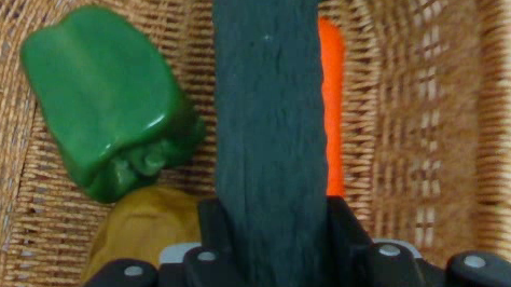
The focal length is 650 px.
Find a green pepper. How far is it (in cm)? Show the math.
Position in the image: (109, 103)
Edges: (64, 16), (153, 180)
Apparent size = √((153 - 64)² + (180 - 16)²) = 187 px
Physical size ≈ 8.2 cm
Distance = focal length · physical size / apparent size = 650 · 8.2 / 187 = 28.5 cm
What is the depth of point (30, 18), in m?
0.349
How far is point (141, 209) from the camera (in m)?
0.266
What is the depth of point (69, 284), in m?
0.311
